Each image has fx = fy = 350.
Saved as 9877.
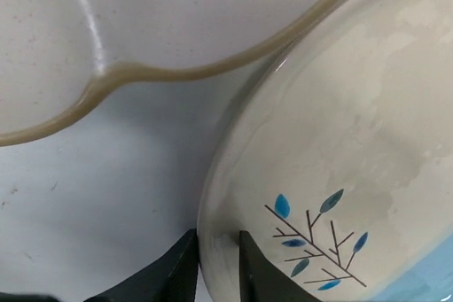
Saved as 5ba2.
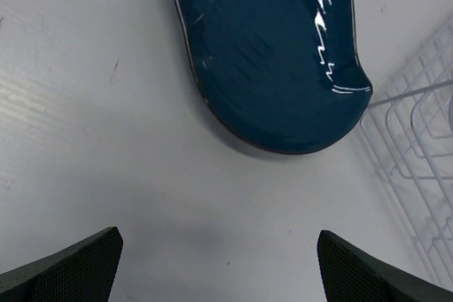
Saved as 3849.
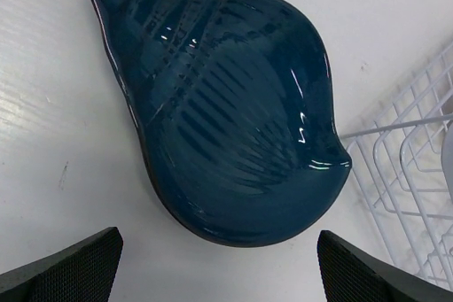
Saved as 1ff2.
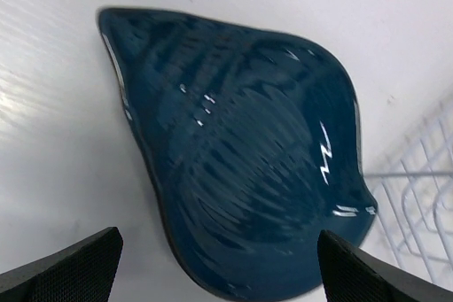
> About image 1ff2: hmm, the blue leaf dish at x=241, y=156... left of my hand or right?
Right
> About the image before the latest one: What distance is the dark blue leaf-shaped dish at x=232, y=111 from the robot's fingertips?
108 mm
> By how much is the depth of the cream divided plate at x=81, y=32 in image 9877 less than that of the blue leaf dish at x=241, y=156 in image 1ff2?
115 mm
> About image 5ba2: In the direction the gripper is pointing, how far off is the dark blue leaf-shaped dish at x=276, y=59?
162 mm
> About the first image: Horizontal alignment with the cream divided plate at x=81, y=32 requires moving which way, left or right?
Left
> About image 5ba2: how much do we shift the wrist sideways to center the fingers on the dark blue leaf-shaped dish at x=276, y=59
38 mm right
